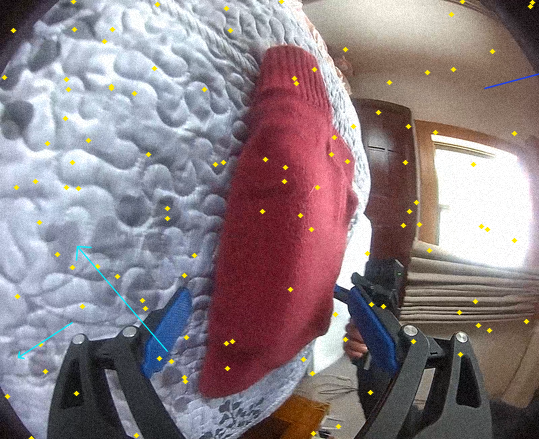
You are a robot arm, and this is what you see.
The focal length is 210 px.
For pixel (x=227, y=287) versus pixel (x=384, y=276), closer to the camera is pixel (x=227, y=287).
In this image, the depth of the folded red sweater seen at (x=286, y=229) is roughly 13.5 cm.
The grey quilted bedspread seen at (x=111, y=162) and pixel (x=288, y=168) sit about 10.8 cm from each other.
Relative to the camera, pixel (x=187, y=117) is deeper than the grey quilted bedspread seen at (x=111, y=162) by 3.1 cm.
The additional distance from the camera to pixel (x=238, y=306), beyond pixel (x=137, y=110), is 5.5 cm.
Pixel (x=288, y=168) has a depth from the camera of 13.0 cm.
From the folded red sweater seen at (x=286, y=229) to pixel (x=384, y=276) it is 34.4 cm.
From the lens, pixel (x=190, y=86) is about 10.6 cm away.
